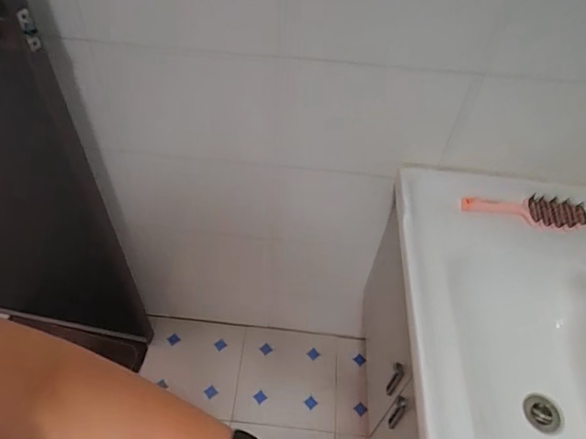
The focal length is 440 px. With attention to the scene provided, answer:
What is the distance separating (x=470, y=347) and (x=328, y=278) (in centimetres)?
48.5

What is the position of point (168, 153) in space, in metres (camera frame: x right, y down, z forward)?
(-0.284, -0.152, 1.006)

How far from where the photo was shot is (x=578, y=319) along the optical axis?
2.589 ft

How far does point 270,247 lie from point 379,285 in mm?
324

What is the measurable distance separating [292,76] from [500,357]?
65.0cm

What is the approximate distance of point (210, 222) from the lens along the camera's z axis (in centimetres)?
115.5

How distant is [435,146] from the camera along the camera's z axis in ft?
2.90

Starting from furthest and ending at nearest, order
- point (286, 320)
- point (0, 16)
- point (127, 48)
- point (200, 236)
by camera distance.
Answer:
point (286, 320), point (200, 236), point (127, 48), point (0, 16)

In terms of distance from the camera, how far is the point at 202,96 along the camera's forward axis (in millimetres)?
903

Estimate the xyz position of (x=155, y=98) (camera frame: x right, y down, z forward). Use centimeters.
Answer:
(-28.6, -25.1, 91.2)

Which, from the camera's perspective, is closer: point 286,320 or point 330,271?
point 330,271

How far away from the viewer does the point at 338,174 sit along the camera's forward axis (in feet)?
3.29

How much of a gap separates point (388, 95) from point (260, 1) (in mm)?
320

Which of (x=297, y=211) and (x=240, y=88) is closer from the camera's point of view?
(x=240, y=88)

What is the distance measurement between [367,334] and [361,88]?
873 millimetres

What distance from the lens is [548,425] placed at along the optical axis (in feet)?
2.47

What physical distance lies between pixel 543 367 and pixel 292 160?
628 millimetres

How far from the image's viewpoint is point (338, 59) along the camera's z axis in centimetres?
76.2

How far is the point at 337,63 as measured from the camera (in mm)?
776

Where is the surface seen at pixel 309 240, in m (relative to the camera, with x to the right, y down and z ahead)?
(0.042, 0.056, 1.160)

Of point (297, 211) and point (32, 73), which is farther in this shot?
point (297, 211)

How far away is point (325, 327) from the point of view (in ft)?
4.81

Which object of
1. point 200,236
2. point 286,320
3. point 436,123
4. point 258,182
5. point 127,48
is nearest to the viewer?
point 127,48
